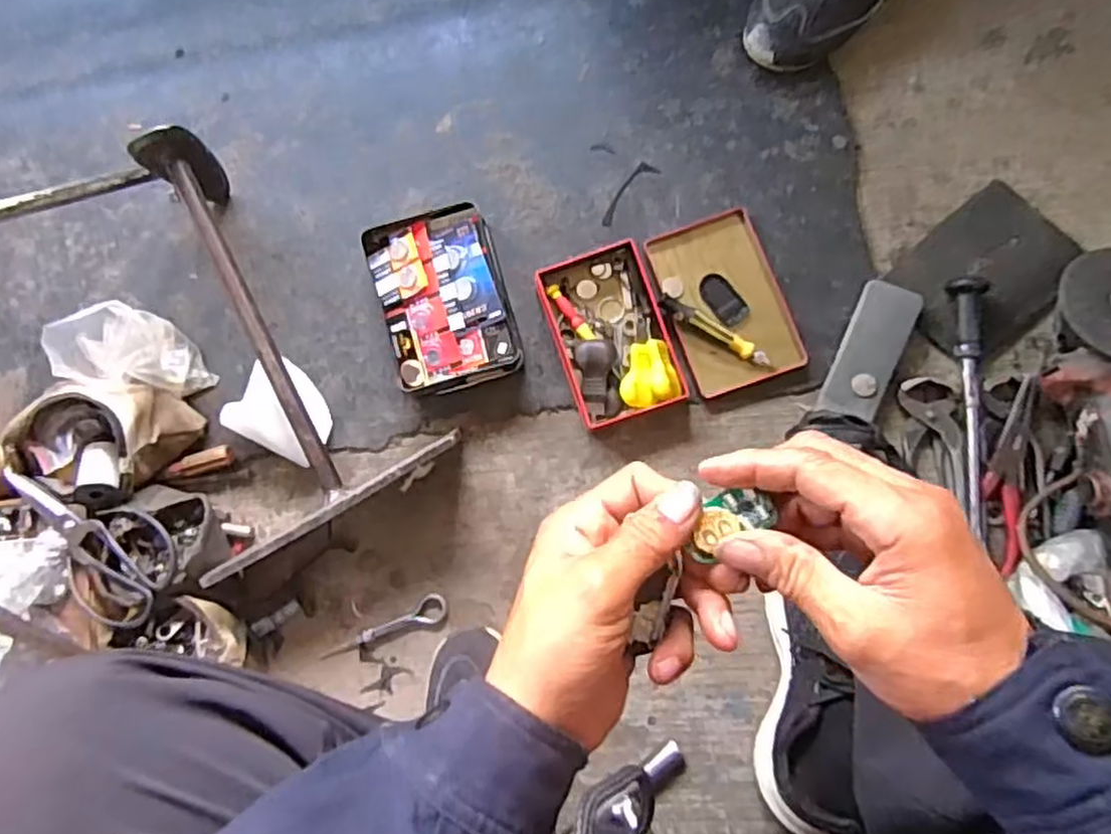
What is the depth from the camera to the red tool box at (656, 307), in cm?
69.7
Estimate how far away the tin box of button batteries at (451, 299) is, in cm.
71.3
